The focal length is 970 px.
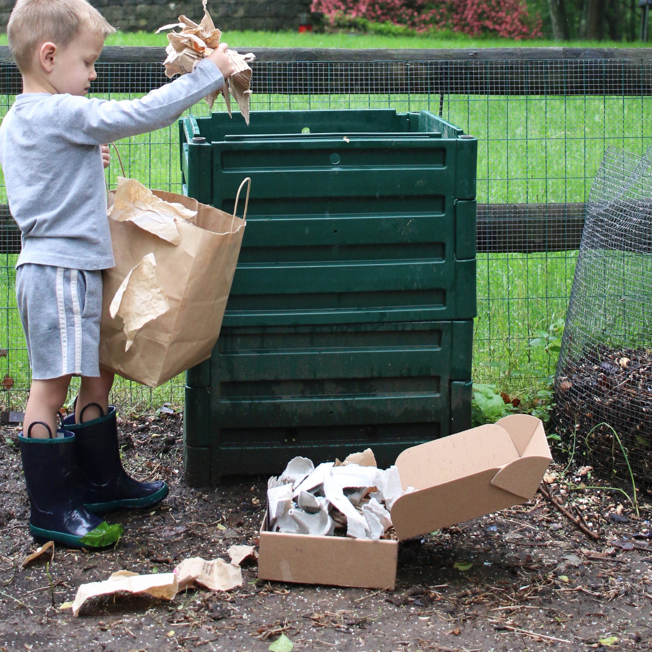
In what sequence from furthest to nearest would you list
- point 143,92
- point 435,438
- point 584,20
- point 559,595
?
point 584,20
point 143,92
point 435,438
point 559,595

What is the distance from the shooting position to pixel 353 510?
274 cm

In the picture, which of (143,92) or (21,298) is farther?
(143,92)

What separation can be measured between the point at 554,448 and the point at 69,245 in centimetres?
193

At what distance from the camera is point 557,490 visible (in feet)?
11.0

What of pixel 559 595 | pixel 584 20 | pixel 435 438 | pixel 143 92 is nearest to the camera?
pixel 559 595

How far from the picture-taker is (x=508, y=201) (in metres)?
5.35

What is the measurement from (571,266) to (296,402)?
2.47 metres

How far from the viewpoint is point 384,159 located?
308 centimetres

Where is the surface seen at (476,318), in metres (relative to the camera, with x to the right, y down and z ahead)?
(0.64, -0.03, 4.15)

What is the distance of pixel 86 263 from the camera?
275 centimetres

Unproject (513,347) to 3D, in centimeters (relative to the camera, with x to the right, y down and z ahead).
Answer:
(84, 10, 438)

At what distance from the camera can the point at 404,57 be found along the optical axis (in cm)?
407

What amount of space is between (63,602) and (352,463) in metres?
0.96

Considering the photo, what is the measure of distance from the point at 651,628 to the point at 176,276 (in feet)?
5.04

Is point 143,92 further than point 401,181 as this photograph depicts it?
Yes

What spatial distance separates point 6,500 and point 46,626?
3.04 ft

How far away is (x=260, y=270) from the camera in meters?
3.11

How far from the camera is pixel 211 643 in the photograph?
7.73 ft

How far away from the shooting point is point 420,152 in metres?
3.09

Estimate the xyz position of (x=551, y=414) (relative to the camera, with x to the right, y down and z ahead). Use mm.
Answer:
(872, 340, 3787)

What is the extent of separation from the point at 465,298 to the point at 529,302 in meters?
1.41

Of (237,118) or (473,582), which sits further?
(237,118)
